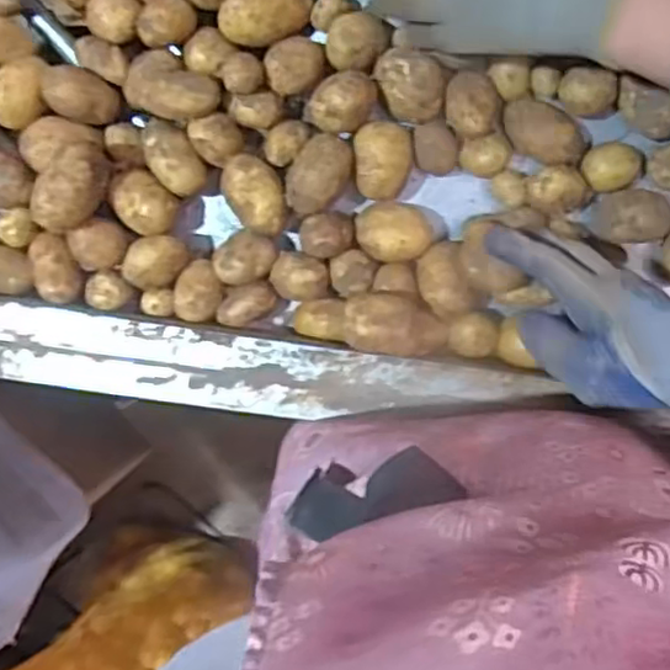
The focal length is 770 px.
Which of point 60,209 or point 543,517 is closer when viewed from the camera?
point 543,517

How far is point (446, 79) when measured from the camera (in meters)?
0.529

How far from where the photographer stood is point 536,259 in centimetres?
46.0

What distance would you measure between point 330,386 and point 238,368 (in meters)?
0.061

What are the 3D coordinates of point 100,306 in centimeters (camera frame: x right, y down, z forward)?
(-15.4, -2.2, 54.2)

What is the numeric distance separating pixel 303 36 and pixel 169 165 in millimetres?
133

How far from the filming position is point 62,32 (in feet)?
1.873

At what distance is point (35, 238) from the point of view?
0.553 m

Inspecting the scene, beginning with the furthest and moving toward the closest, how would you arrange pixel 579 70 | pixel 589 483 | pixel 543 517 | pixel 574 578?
pixel 579 70
pixel 589 483
pixel 543 517
pixel 574 578

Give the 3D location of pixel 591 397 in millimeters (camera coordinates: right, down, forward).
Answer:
(145, 35, 432)

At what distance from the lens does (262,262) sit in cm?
54.5

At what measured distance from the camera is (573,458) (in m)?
0.395

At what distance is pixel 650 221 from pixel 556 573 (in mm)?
351

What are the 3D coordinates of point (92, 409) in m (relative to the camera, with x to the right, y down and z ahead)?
(-0.263, 0.077, 0.915)

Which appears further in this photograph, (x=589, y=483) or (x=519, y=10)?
(x=519, y=10)

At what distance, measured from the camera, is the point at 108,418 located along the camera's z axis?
0.925 metres

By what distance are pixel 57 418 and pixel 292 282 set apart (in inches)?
18.05

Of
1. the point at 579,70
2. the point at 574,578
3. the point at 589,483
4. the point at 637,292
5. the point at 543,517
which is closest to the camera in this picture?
the point at 574,578

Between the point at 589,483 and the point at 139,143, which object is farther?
the point at 139,143

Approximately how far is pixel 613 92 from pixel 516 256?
15.2cm

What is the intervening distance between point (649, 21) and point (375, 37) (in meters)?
0.198

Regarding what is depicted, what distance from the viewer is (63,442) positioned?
90.0 cm

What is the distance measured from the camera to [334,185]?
51.5 cm
